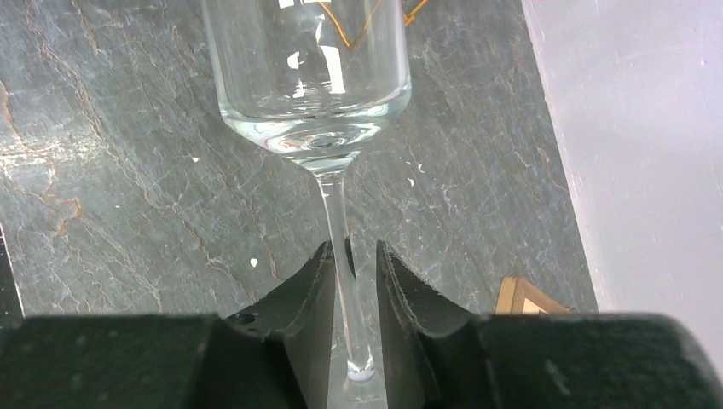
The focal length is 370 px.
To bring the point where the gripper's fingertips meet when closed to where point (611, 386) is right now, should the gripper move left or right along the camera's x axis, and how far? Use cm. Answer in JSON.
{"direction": "right", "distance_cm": 2.2}

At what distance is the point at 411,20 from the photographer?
463 millimetres

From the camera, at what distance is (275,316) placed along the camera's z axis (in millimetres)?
75

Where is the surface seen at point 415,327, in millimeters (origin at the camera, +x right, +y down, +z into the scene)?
(10, 21, 64)

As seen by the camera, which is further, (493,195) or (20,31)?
(493,195)

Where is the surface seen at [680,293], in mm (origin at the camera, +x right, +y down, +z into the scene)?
(486, 133, 552)

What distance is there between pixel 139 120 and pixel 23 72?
2.83 inches

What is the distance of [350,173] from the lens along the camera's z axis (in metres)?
0.384

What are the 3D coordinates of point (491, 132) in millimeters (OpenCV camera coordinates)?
(189, -106, 528)

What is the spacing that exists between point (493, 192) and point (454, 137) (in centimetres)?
9.9

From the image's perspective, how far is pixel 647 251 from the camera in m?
0.574

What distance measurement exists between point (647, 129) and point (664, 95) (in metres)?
0.048

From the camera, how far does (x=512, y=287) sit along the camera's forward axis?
476mm

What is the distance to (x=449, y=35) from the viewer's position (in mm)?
506

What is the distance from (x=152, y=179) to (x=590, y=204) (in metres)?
0.650

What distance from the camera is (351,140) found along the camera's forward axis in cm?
11.9

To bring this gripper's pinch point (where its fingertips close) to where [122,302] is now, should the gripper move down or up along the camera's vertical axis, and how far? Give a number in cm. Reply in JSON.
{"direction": "down", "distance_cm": 5.1}

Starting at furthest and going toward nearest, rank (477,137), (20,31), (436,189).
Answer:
(477,137)
(436,189)
(20,31)

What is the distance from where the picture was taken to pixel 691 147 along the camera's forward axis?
1.660 ft

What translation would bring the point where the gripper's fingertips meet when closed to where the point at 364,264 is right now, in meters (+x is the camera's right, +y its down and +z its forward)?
(0.006, 0.043, 0.227)

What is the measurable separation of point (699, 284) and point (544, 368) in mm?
702

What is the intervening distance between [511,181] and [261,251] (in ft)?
1.261

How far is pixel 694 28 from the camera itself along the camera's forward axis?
47.9 cm

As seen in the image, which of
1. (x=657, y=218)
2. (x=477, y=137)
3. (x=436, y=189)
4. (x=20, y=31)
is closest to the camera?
(x=20, y=31)

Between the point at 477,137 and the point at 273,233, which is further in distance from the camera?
the point at 477,137

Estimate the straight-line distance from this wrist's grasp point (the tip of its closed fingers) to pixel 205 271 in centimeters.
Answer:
19.1

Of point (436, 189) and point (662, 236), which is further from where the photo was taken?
point (662, 236)
